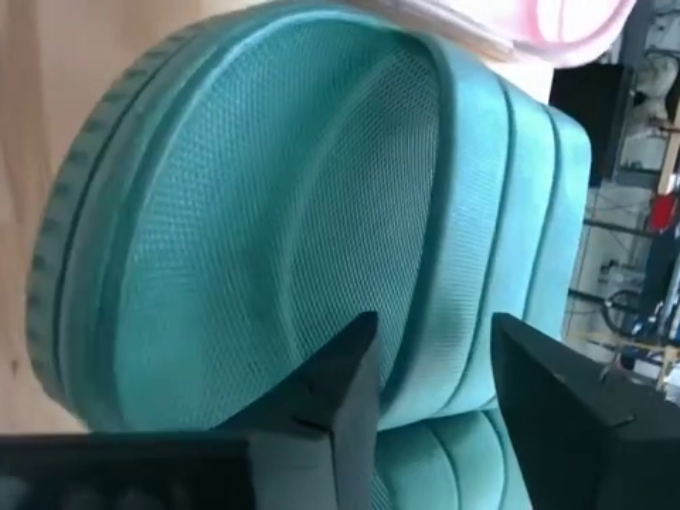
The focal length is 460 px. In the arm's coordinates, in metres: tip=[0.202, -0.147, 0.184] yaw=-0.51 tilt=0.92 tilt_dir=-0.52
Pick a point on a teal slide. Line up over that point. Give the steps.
Teal slide: pixel (278, 211)
Going straight down, the gripper lands at: (447, 330)
Error right in the image ≈ -0.020 m
Error up in the image ≈ 0.027 m
Image right, in the arm's axes = (cos(yaw), sin(yaw)) = (cos(-0.51), sin(-0.51)) = (0.873, -0.488)
Image up, in the arm's axes = (-sin(yaw), cos(yaw)) = (0.488, 0.873)
Move = error right × image right + error up × image up = -0.020 × (0.873, -0.488) + 0.027 × (0.488, 0.873) = (-0.004, 0.033) m
New position = tip + move = (0.202, -0.147) + (-0.004, 0.033) = (0.198, -0.114) m
Length of the move = √((-0.004)² + 0.033²) = 0.033 m
Lined up before moving (within 0.02 m)? 0.033 ≥ 0.02, so no
